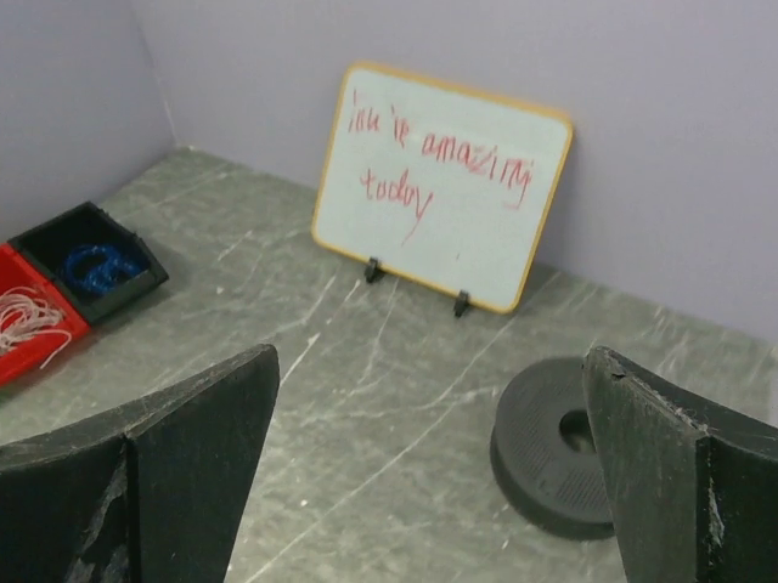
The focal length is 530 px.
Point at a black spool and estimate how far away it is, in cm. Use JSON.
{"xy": [552, 443], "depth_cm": 58.2}
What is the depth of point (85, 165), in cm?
90.0
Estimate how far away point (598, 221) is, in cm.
76.9
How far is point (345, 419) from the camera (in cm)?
66.2
